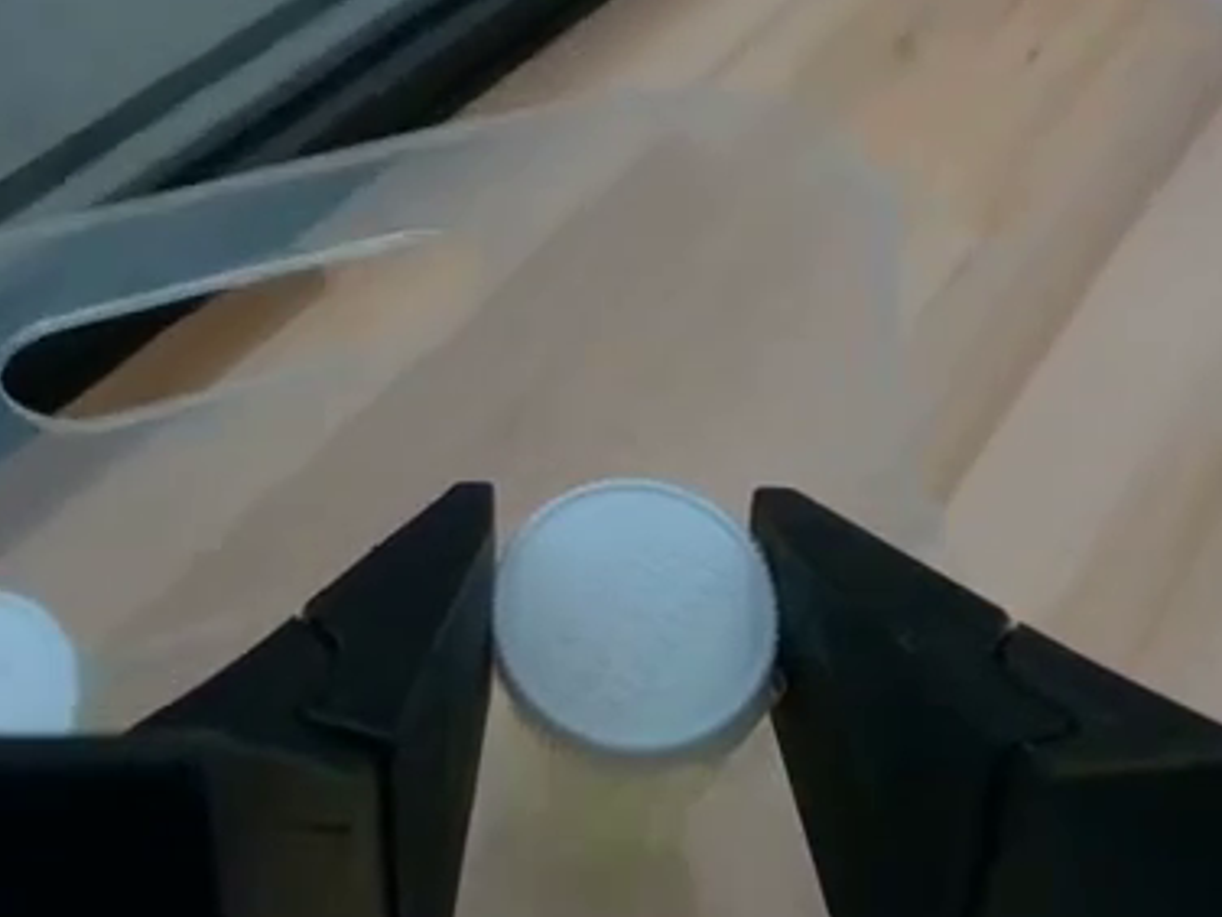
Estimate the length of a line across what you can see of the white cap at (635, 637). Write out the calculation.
Real size: about 2.5 cm
Opposite edges: (635, 482), (635, 756)
Apparent size = 756 - 482 = 274 px
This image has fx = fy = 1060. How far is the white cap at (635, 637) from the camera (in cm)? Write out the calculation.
Depth = focal length * real size / apparent size = 1060 * 2.5 / 274 = 9.7 cm
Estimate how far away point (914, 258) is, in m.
0.215
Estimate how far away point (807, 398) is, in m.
0.194
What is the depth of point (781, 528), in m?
0.094
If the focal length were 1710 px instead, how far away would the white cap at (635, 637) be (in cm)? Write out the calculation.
Depth = focal length * real size / apparent size = 1710 * 2.5 / 274 = 15.6 cm
